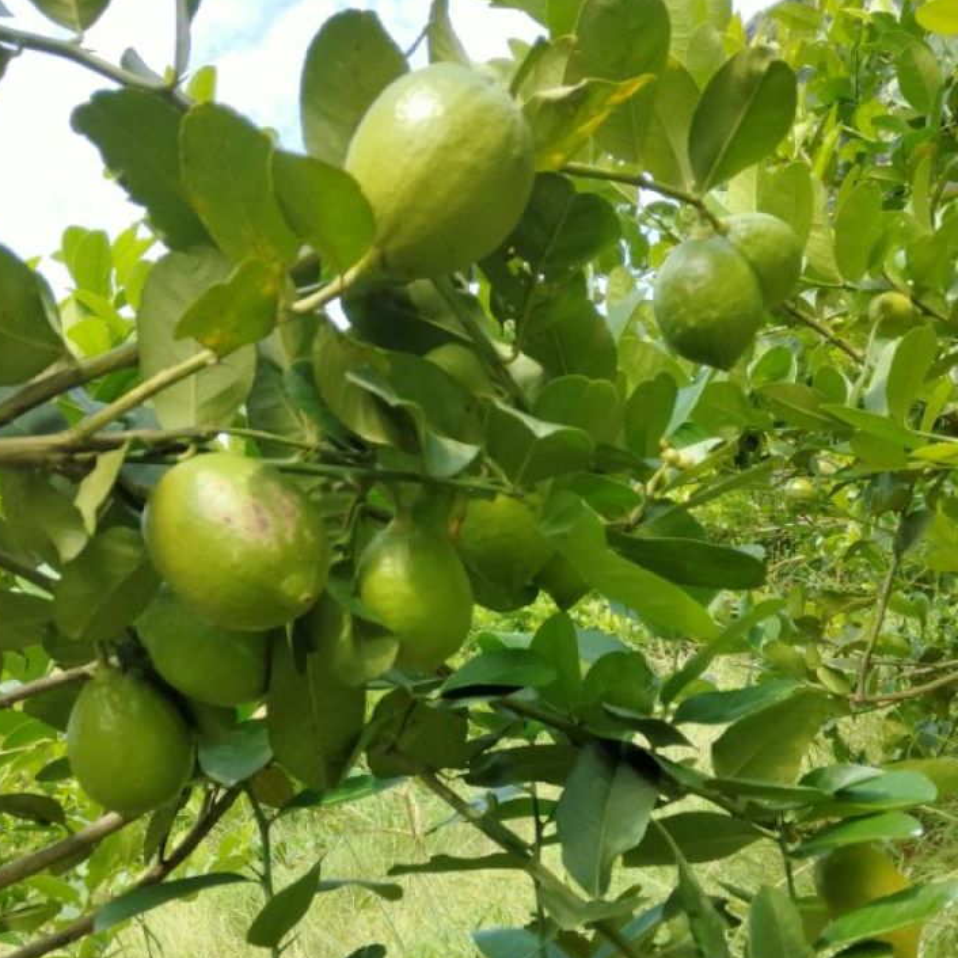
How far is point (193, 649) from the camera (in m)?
0.56
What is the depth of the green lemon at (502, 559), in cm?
57.2
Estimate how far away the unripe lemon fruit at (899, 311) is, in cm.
111.5
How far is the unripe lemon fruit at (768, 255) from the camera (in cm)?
70.0
